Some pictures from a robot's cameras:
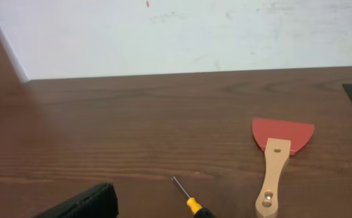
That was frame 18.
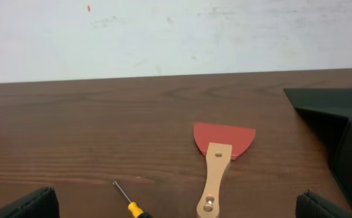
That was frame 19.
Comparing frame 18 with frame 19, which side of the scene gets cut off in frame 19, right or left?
left
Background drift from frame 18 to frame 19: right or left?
left
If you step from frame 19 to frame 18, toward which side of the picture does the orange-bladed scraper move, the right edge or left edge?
right edge
